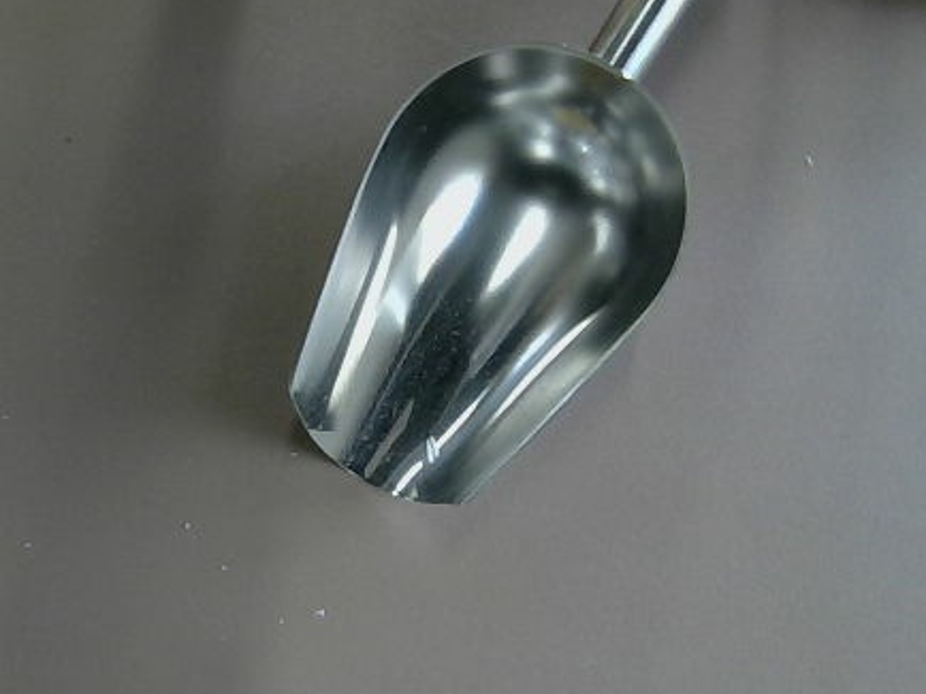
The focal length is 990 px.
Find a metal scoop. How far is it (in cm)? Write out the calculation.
Pixel: (511, 242)
Edges: (383, 139), (678, 253)
Span in the image = √((678 - 383)² + (253 - 139)²) = 316 px
True span ≈ 9.5 cm
Distance from the camera = focal length · true span / span in the image = 990 · 9.5 / 316 = 29.8 cm
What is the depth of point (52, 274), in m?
0.337
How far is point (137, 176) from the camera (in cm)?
33.8
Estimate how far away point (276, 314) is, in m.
0.336
